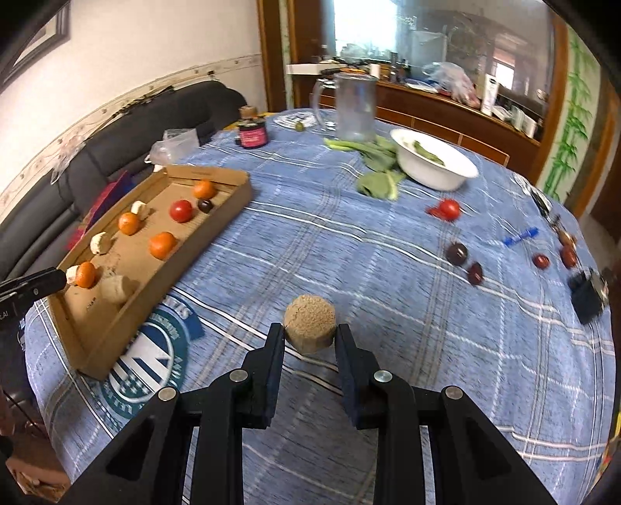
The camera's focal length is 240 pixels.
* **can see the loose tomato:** yes
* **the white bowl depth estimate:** 29.5 cm
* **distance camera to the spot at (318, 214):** 28.1 cm
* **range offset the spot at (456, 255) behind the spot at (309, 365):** 4.9 cm
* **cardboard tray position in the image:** (167, 287)
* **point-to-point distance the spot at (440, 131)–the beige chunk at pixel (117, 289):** 100.9 cm
